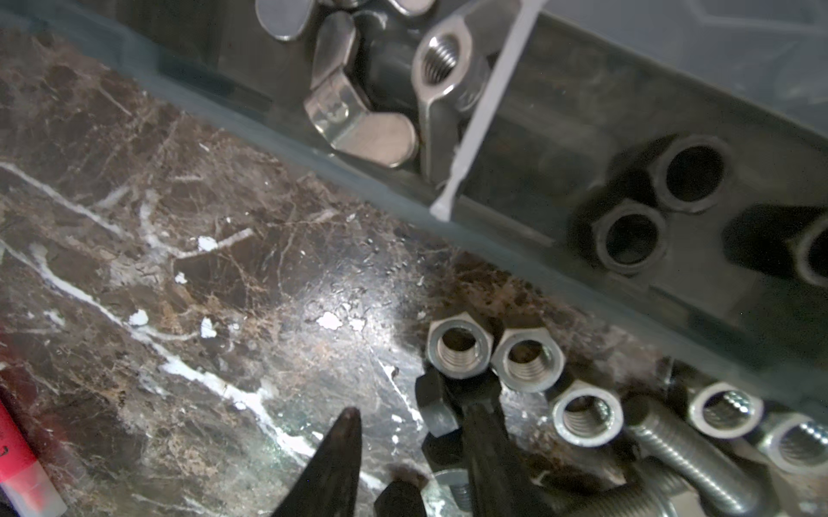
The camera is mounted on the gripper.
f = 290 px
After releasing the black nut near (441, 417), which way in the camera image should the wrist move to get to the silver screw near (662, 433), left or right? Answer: right
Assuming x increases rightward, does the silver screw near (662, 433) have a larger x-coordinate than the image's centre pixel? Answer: yes
